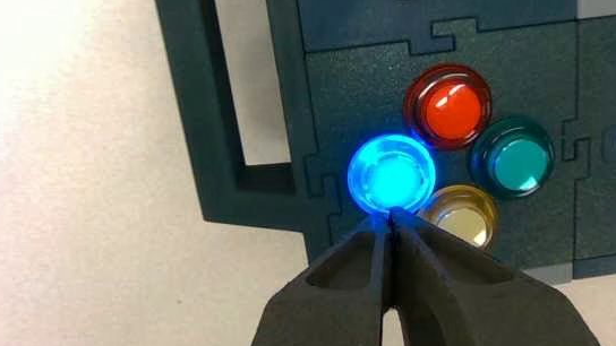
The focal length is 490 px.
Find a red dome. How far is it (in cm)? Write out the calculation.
Position in the image: (448, 107)
Edge pixels: (418, 77), (481, 132)
Size in pixels = sqrt((481 - 418)^2 + (132 - 77)^2) = 84 px
True size ≈ 3.0 cm
Depth = focal length * true size / size in pixels = 490 * 3.0 / 84 = 17.5 cm
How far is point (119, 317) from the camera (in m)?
0.292
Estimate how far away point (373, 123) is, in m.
0.179
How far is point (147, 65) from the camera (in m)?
0.253
